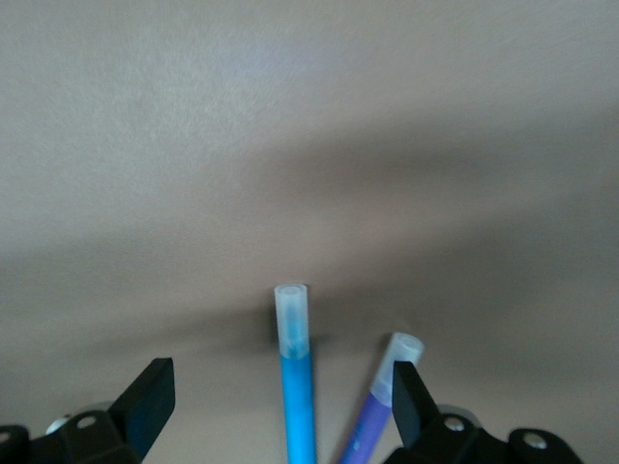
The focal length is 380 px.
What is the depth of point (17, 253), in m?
0.187
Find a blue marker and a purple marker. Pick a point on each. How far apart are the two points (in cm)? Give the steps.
Blue marker: at (296, 385), depth ≈ 19.3 cm
Purple marker: at (379, 416), depth ≈ 19.8 cm
Gap in the image plane ≈ 4.8 cm
Depth gap = 19.8 - 19.3 = 0.5 cm
Distance = √(gap in the image plane² + depth gap²) = √(4.8² + 0.5²) = 4.8 cm
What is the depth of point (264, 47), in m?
0.158
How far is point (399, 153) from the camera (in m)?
0.170
